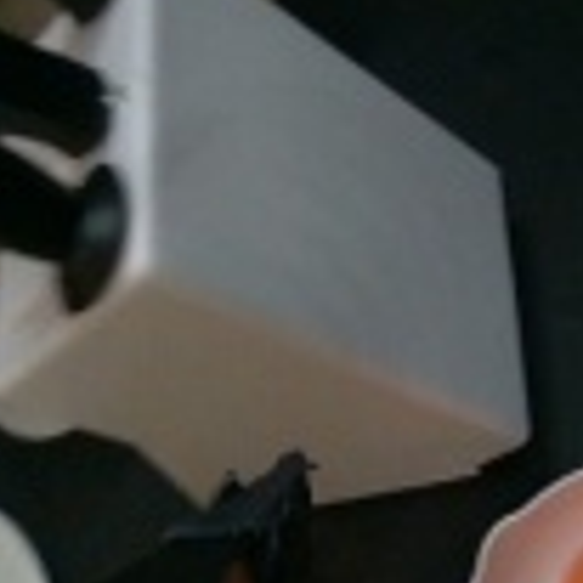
- How far is the spot at (534, 161) from where the picture was taken?
(A) 60.7 centimetres (B) 34.0 centimetres
- B
- What's the distance between the spot at (534, 161) and the spot at (461, 25)?
(A) 12.0 centimetres (B) 6.1 centimetres (C) 8.5 centimetres (D) 4.3 centimetres
- B
- I want the depth gap: how far behind the spot at (25, 563) is the spot at (461, 25)?
(A) 5.8 centimetres (B) 3.7 centimetres (C) 9.1 centimetres
- A
